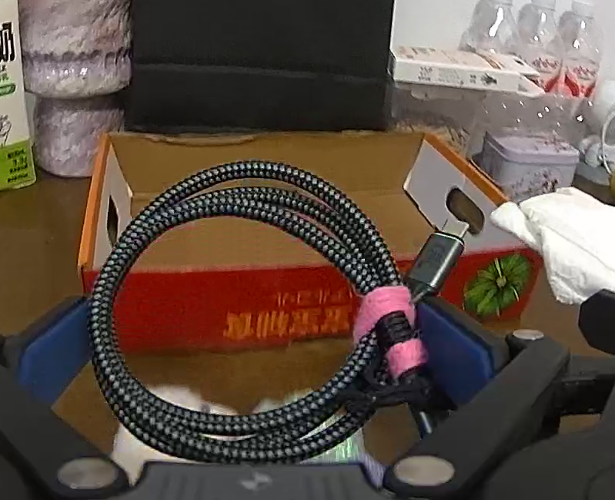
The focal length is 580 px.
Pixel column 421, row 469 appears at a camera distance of 2.6 inches.
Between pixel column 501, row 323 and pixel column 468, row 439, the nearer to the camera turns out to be pixel column 468, row 439.
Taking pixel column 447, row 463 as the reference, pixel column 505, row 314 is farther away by 14.2 inches.
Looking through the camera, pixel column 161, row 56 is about 20.5 inches away.
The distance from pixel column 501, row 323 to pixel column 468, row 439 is 15.0 inches.
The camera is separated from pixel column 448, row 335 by 5.0 inches.
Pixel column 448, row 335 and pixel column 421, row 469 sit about 2.5 inches from each other.
